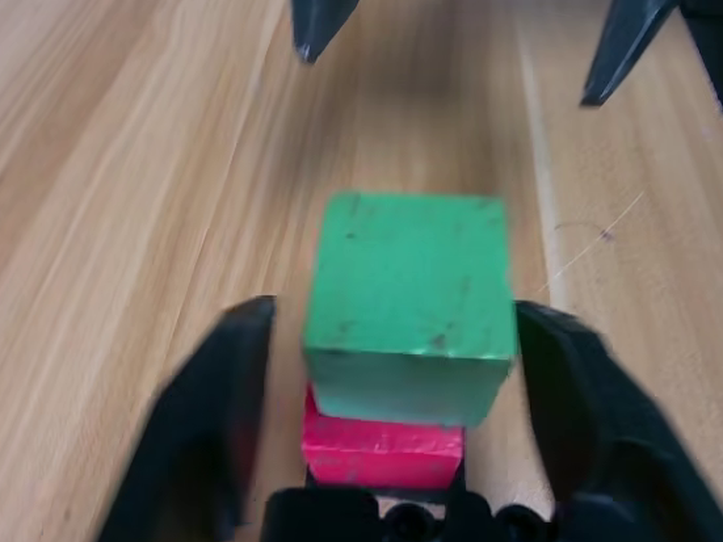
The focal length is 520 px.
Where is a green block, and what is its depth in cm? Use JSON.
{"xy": [410, 305], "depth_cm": 9.2}
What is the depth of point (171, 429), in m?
0.07
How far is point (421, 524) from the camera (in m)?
0.06
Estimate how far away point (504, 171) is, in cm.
22.6
